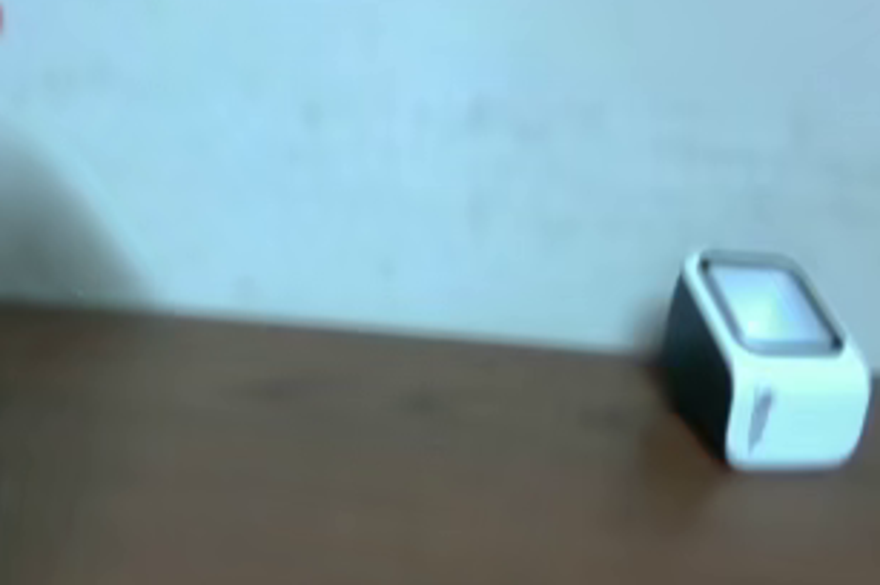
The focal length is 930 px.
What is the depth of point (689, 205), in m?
0.604
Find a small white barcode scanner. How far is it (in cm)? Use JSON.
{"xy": [766, 371], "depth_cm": 49.3}
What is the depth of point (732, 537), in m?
0.464
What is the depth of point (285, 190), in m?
0.573
